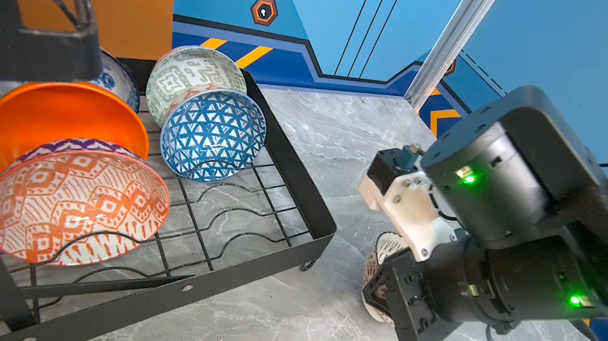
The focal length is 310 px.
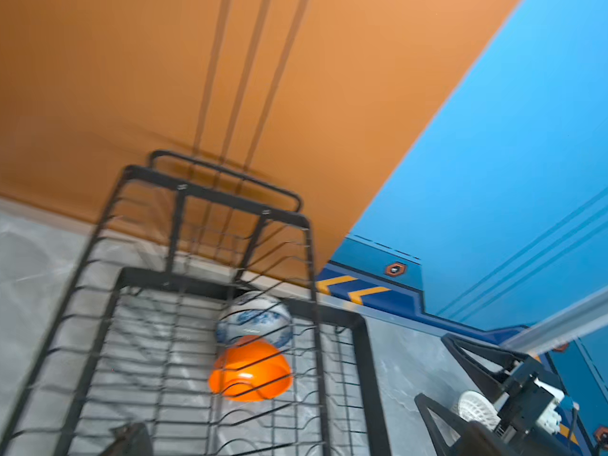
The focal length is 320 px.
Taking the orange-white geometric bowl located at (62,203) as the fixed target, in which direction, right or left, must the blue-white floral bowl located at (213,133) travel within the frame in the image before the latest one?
Left
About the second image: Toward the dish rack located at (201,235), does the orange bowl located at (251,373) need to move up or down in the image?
Up
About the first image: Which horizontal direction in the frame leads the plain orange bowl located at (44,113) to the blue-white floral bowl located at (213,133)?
Right
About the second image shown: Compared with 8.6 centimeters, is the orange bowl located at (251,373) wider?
Yes
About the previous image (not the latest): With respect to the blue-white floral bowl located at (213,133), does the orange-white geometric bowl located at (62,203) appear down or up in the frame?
Down
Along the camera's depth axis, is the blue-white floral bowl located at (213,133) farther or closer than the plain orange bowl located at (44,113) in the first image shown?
Farther
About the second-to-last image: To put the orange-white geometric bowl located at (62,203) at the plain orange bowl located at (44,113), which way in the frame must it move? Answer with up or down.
Up
